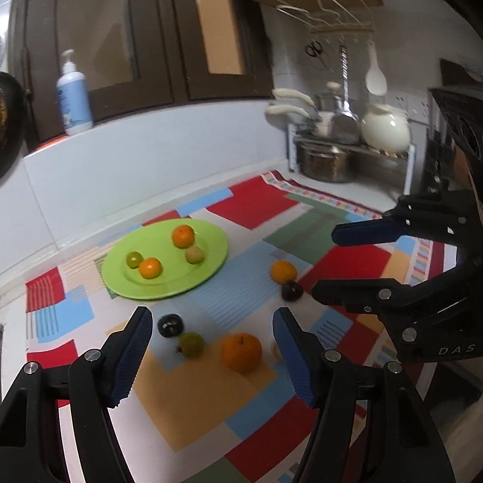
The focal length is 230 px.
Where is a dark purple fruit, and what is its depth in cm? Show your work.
Position in the image: (170, 326)
Endpoints: (168, 314), (172, 337)
Apparent size = √((172 - 168)² + (337 - 314)²) = 23 px
Physical size ≈ 2.6 cm
Distance = focal length · physical size / apparent size = 230 · 2.6 / 23 = 26.0 cm
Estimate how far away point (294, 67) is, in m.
0.537
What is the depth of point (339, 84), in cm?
46.6
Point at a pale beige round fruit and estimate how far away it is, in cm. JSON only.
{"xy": [193, 253], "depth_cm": 34.6}
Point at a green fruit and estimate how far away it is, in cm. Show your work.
Position in the image: (191, 346)
Endpoints: (179, 343), (204, 347)
Apparent size = √((204 - 179)² + (347 - 343)²) = 25 px
Physical size ≈ 2.6 cm
Distance = focal length · physical size / apparent size = 230 · 2.6 / 25 = 23.9 cm
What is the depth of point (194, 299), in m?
0.300
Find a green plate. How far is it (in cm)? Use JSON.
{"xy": [152, 240], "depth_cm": 42.6}
